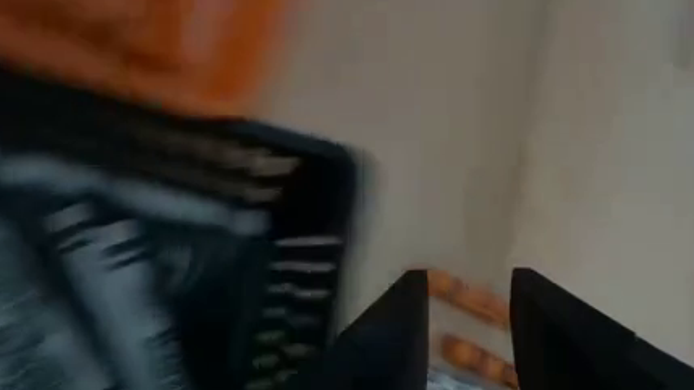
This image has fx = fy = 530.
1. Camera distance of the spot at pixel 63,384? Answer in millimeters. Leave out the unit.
141
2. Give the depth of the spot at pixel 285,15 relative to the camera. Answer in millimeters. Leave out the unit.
182
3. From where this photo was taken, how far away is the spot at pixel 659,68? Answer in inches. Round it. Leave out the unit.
9
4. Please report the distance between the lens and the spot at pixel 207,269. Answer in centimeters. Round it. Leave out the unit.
16
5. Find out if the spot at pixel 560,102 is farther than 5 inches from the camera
Yep
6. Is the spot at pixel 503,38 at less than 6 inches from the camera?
Nope
